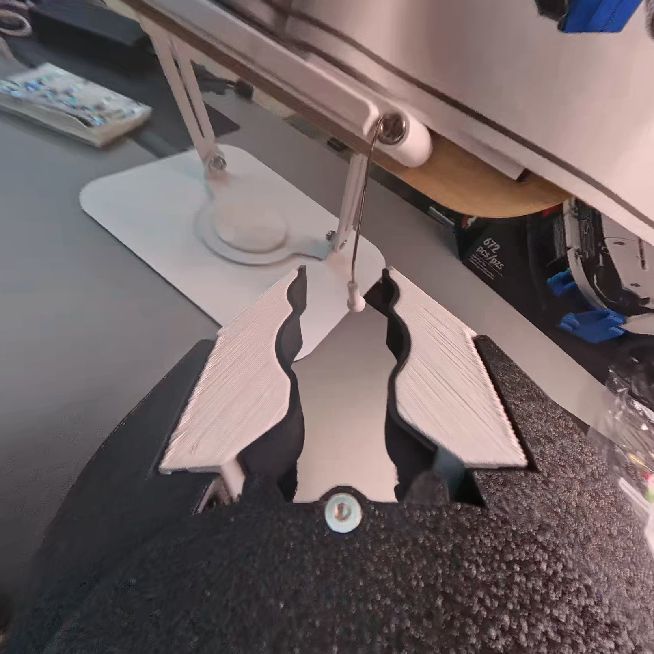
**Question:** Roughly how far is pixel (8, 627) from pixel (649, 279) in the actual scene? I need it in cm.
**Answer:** 41.9

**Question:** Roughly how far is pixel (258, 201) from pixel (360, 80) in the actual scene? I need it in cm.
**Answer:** 20.8

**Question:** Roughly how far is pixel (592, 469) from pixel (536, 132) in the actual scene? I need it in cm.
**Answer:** 10.3

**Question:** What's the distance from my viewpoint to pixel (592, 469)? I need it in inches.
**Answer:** 2.4

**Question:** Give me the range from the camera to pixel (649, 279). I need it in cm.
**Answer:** 24.0

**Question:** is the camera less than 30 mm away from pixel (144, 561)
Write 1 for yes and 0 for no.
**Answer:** 0

